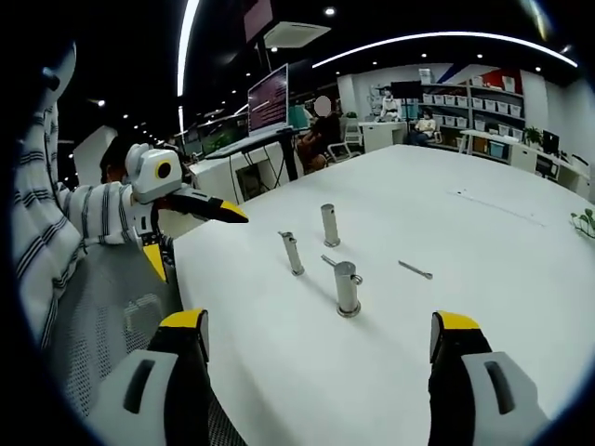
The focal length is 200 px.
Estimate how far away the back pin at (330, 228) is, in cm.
31.8
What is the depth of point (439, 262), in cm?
22.7
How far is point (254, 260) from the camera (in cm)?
31.2
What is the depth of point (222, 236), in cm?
40.4
